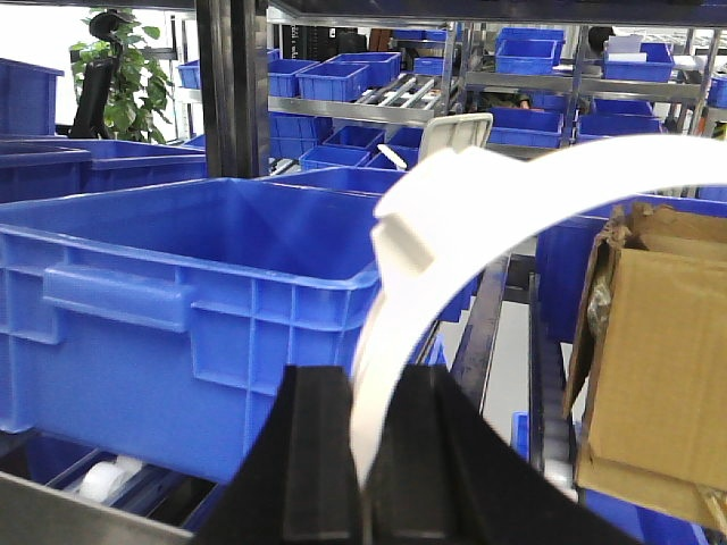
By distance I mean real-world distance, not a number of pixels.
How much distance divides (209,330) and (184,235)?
32.9 cm

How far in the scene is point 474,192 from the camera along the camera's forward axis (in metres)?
0.10

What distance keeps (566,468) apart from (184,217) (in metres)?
0.50

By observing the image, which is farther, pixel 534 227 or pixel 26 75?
pixel 26 75

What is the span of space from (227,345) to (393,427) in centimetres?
29.8

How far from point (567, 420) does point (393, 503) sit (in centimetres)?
49.2

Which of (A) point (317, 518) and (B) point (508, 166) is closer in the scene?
(A) point (317, 518)

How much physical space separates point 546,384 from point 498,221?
559 mm

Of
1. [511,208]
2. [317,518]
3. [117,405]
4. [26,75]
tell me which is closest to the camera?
[317,518]

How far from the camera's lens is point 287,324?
0.35m

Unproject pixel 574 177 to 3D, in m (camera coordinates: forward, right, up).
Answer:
(0.093, 0.035, 0.013)

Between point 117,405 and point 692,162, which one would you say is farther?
point 117,405

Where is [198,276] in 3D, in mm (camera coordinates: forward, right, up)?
(380, -114, -15)

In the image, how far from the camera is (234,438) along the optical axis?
1.176 feet

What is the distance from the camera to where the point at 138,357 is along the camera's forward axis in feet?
1.18

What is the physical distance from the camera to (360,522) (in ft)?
0.25

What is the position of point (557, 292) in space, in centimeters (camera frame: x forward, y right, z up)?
(74.6, 25.5, -5.0)

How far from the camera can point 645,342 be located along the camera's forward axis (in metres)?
0.36

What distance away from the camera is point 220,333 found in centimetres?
38.4

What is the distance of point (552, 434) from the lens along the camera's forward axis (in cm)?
50.1

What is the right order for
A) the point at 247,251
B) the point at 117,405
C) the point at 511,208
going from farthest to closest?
the point at 247,251
the point at 117,405
the point at 511,208

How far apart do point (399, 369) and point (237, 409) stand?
27.5cm

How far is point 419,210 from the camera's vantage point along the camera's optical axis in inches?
4.06
